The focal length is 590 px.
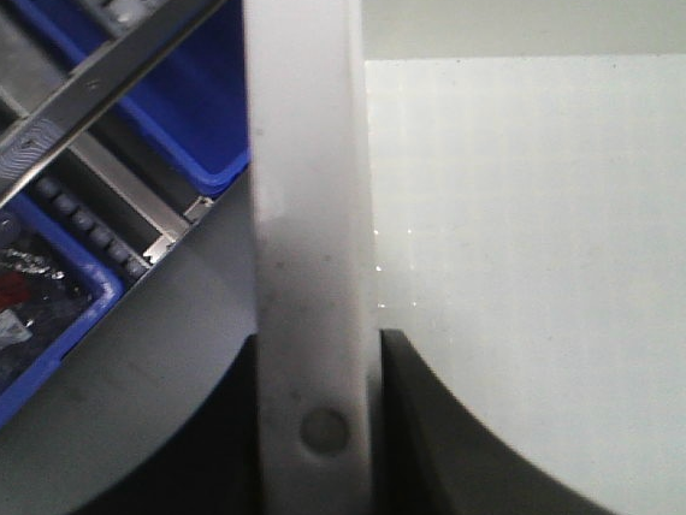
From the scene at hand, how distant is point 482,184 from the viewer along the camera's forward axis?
287mm

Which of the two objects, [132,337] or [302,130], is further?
[132,337]

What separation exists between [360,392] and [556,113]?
0.234 metres

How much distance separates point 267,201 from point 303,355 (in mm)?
23

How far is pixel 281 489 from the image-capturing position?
0.277 ft

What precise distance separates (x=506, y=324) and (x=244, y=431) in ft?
0.724

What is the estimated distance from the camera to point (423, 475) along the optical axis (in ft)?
0.244

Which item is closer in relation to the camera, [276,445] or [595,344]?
[276,445]

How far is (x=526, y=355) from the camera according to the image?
290 mm

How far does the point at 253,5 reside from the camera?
9.0cm

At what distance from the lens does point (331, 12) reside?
0.295 feet

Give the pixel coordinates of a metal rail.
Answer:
(87, 84)

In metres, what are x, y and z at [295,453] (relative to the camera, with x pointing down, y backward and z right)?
(0.027, -0.085, -0.007)

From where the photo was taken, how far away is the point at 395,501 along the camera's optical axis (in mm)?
90

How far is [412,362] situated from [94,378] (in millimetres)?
911

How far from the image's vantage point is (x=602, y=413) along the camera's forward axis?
29.7 cm

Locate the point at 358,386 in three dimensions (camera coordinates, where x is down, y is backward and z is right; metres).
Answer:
(0.018, -0.086, 0.002)
